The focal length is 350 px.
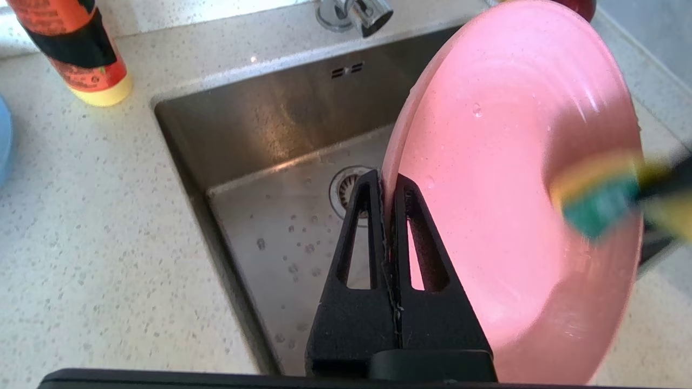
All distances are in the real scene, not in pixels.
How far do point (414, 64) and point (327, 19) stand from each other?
0.16m

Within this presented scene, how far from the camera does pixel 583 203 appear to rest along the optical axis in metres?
0.20

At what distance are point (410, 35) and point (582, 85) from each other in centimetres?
35.5

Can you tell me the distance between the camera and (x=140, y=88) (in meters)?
0.37

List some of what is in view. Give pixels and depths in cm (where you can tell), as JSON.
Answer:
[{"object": "orange detergent bottle", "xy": [72, 48], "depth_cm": 29.2}, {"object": "sink", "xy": [259, 162], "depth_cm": 56.5}, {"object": "chrome gooseneck faucet", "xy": [356, 11]}, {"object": "yellow sponge", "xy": [600, 200], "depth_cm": 19.3}, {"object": "large salmon-pink plate", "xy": [519, 178], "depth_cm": 18.6}]

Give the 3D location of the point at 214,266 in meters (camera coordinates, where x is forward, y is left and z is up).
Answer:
(0.309, 0.115, -0.063)

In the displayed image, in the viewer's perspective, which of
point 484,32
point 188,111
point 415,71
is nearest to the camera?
point 484,32

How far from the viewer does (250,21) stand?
17.43 inches

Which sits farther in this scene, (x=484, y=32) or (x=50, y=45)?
(x=50, y=45)

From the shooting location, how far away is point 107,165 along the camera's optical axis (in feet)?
1.08

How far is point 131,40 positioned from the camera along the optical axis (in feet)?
1.31

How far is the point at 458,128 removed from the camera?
16.2 centimetres

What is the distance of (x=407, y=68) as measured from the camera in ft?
1.83

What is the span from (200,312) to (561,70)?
30.0cm

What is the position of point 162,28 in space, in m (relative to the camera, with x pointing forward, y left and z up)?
(0.411, 0.213, 0.193)

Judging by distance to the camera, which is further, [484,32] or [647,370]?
[647,370]

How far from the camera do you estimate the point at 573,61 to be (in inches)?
6.94
